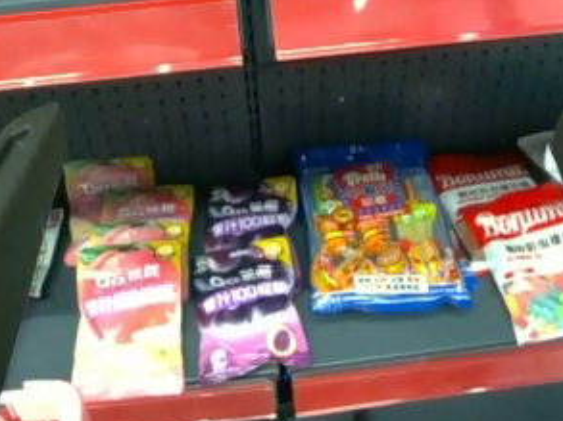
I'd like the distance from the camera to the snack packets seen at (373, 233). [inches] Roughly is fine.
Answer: About 27 inches from the camera.
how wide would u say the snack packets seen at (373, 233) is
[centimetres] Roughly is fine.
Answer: I'd put it at 15 centimetres.
